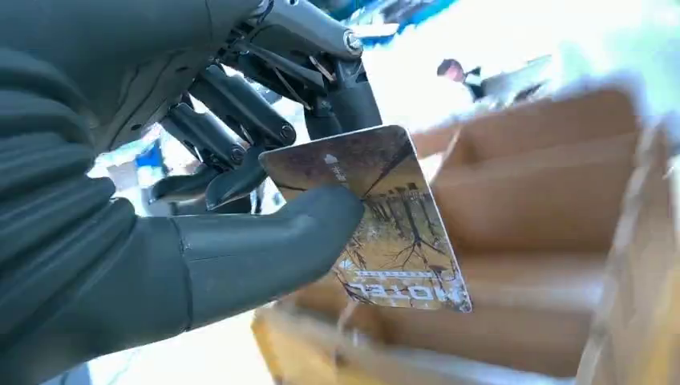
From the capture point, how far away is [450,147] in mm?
224

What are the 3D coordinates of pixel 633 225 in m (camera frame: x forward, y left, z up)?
(0.113, -0.097, -0.010)

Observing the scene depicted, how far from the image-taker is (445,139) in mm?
244

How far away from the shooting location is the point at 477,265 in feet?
0.656

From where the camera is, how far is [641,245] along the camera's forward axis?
11.9 centimetres

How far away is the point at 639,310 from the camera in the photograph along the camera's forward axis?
0.388 ft

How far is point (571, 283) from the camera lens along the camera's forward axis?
0.159 meters

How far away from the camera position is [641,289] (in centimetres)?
12.0

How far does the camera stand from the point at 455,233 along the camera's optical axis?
21.0cm

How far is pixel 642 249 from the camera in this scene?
0.395 feet
